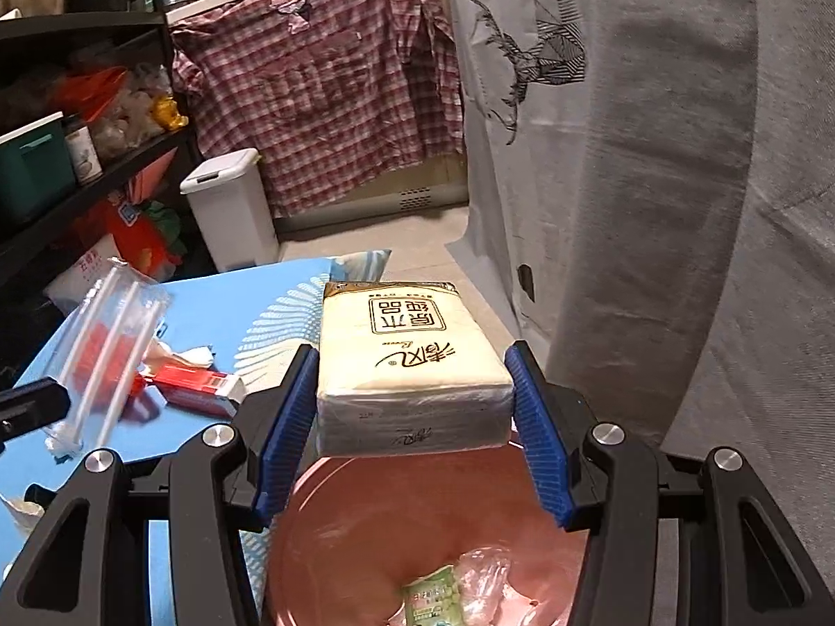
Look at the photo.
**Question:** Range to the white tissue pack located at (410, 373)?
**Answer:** Depth: 10.8 centimetres.

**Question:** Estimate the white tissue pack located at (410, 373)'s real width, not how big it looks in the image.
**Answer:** Around 5.0 centimetres, I'd say.

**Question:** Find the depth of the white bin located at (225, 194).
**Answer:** Close to 103.4 centimetres.

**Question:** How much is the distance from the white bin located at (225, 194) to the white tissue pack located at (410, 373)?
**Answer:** It comes to 106.2 centimetres.

